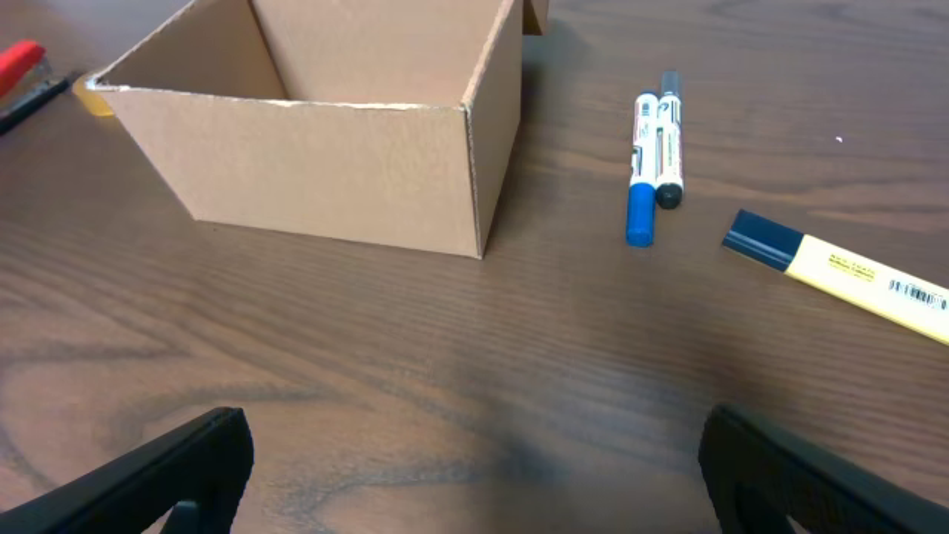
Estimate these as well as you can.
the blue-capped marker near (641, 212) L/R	right
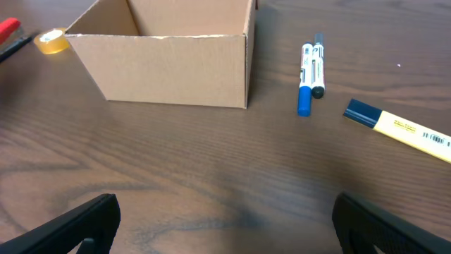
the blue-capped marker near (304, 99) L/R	right
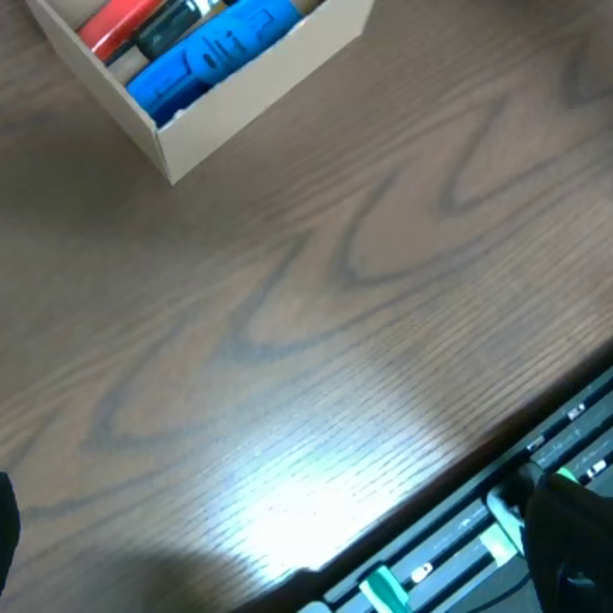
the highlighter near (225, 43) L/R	left
